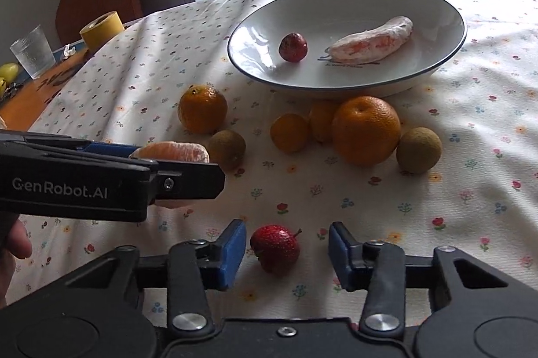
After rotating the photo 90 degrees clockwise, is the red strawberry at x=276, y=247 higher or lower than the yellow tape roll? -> lower
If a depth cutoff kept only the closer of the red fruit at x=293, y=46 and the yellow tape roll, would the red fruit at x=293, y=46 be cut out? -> no
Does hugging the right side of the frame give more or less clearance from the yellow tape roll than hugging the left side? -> more
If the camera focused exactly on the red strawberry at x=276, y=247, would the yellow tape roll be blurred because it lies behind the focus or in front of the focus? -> behind the focus
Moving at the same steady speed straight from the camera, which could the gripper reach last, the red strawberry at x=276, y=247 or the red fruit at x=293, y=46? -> the red fruit
